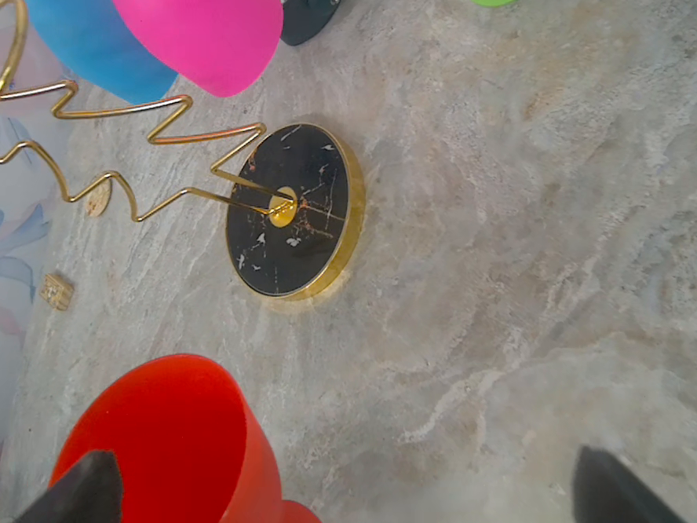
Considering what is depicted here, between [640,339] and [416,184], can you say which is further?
[416,184]

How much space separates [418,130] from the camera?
432mm

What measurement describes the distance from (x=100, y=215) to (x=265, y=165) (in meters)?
0.326

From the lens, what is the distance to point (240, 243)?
509 mm

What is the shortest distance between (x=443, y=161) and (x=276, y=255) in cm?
16.8

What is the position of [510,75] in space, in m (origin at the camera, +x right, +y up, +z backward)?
(0.124, 0.134, -0.390)

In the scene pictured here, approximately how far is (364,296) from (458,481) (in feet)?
0.465

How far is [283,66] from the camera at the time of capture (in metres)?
0.541

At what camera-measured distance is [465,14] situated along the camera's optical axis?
0.421 meters

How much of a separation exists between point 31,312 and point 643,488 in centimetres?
85.5

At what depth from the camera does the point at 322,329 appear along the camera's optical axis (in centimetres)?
46.4

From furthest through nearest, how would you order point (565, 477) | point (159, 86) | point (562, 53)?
1. point (159, 86)
2. point (562, 53)
3. point (565, 477)

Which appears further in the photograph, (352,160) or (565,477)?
(352,160)

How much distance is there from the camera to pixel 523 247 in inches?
14.60

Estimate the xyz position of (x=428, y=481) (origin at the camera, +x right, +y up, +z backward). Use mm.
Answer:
(55, -140, -392)

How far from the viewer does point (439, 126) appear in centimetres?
42.1

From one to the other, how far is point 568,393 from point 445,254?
120 millimetres

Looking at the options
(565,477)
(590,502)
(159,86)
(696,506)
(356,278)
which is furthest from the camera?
(356,278)

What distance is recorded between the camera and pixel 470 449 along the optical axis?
0.377 meters

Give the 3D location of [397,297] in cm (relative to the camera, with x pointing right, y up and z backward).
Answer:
(3.8, -2.4, -42.5)

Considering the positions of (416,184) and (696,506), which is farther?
(416,184)

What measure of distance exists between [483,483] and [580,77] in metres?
0.266

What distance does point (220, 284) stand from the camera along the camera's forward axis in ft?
1.798
